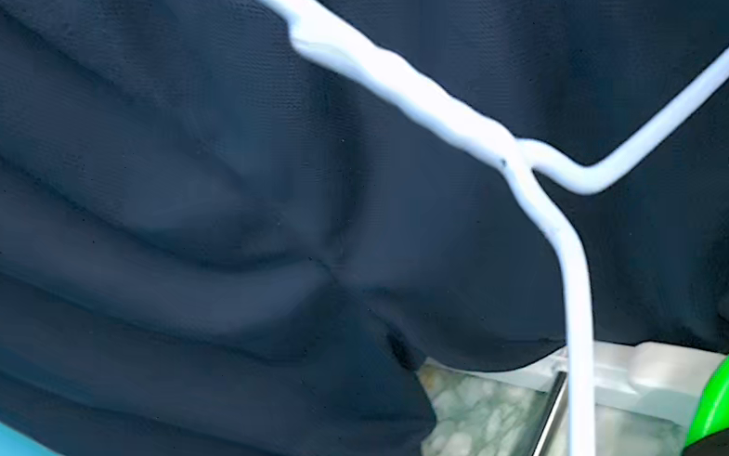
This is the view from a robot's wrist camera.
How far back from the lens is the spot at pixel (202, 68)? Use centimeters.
27.9 cm.
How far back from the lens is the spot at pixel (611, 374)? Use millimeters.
392 mm.
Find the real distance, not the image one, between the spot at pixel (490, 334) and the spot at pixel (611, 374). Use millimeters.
90 mm.
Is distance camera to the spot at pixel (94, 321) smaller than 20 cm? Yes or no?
No.
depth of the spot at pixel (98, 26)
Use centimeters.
27.5 cm.
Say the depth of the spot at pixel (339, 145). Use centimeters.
29.7 cm.
